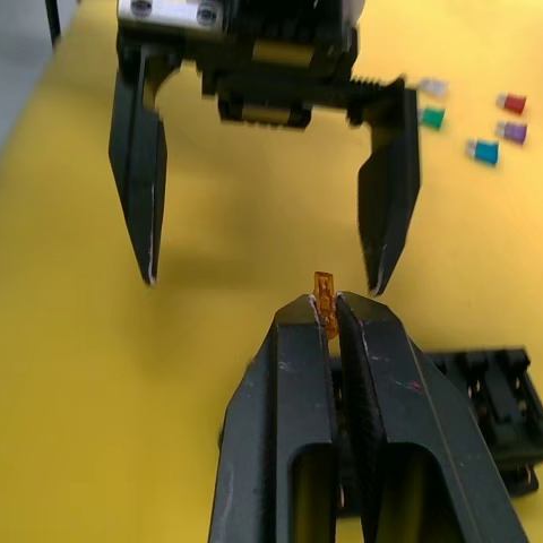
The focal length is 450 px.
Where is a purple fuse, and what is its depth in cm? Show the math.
Pixel: (509, 130)
Opposite edges: (497, 130), (526, 135)
Size in the image = sqrt((526 - 497)**2 + (135 - 130)**2) = 29 px
Real size ~ 1.8 cm
Distance from the camera = focal length * real size / size in the image = 450 * 1.8 / 29 = 27.9 cm
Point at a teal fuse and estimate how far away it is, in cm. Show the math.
Pixel: (484, 152)
Opposite edges: (466, 149), (498, 154)
Size in the image = sqrt((498 - 466)**2 + (154 - 149)**2) = 32 px
Real size ~ 1.8 cm
Distance from the camera = focal length * real size / size in the image = 450 * 1.8 / 32 = 25.3 cm
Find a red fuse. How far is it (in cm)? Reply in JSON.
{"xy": [509, 102], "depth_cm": 30.9}
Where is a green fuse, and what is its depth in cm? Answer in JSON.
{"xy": [429, 115], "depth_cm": 27.8}
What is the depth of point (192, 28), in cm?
13.9
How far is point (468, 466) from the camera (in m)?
0.058
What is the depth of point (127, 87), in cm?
14.1
